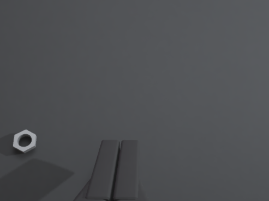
How far off is the nut @ <21, 136> from point <143, 28>?

About 4.5 inches

How far back from the lens is the nut @ <21, 136>?

About 4.5 inches

What is the distance between the camera and point <69, 33>?

About 5.9 inches

